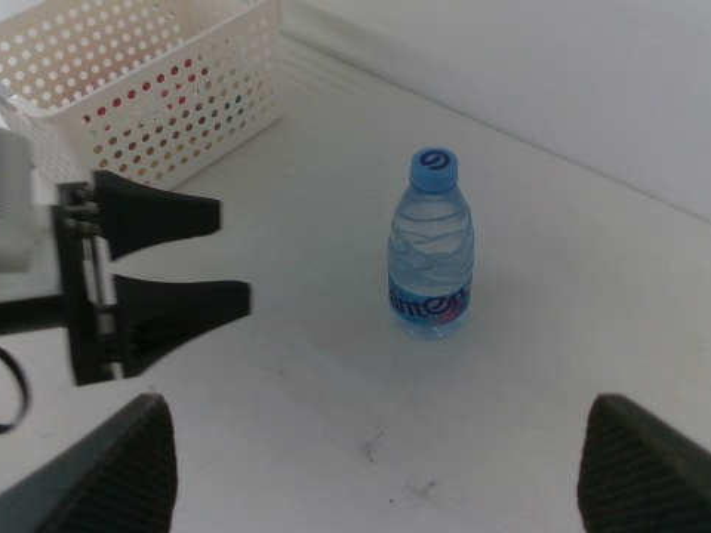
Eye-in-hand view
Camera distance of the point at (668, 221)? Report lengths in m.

0.610 metres

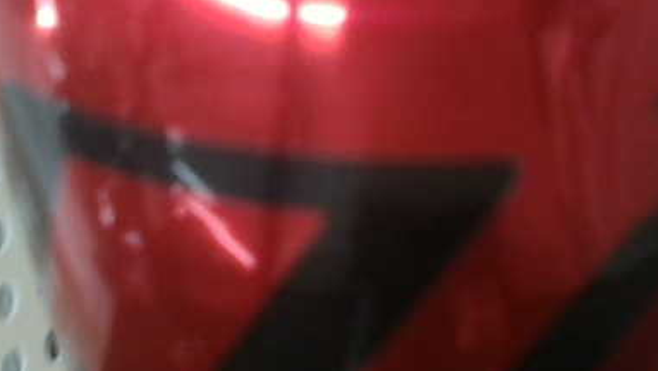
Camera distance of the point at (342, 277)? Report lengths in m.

0.212 metres

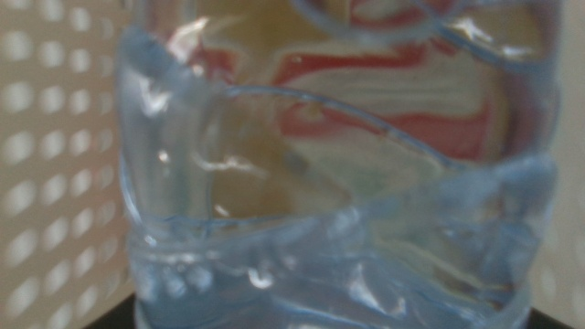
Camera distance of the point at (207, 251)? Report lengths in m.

0.186 metres

